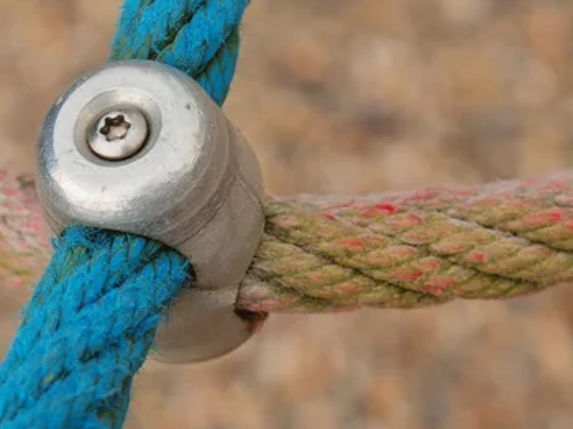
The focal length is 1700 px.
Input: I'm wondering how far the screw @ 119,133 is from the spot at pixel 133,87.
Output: About 8 millimetres.
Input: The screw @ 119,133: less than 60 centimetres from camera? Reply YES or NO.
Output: YES
